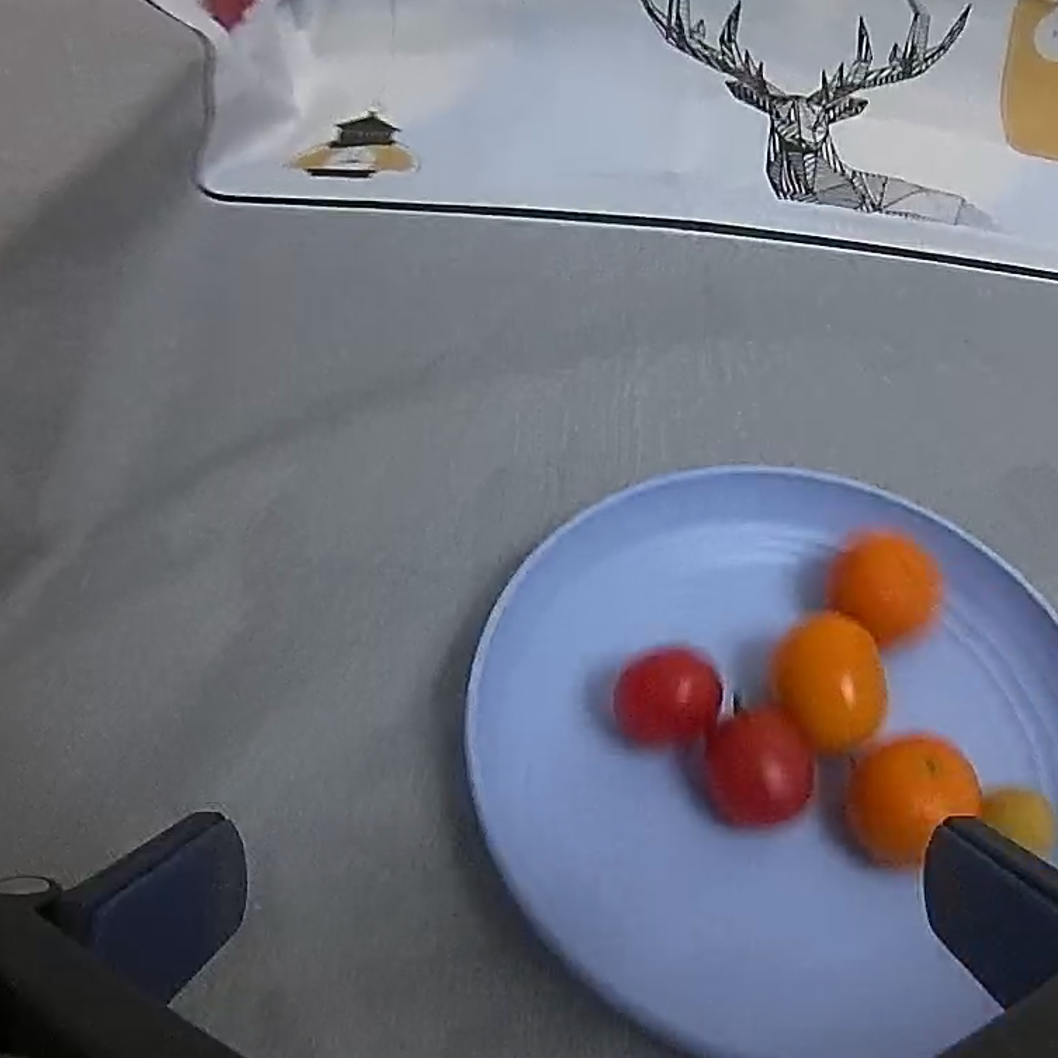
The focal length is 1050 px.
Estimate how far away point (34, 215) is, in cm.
27.7
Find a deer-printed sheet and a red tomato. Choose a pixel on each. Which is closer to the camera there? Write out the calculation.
Deer-printed sheet: pixel (798, 23), depth ≈ 51.4 cm
Red tomato: pixel (665, 696), depth ≈ 28.3 cm
Depths: 28.3 < 51.4
Closer to the camera: red tomato
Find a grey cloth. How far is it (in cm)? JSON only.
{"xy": [103, 499], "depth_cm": 32.5}
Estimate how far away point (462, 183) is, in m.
0.463
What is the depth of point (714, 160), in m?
0.501
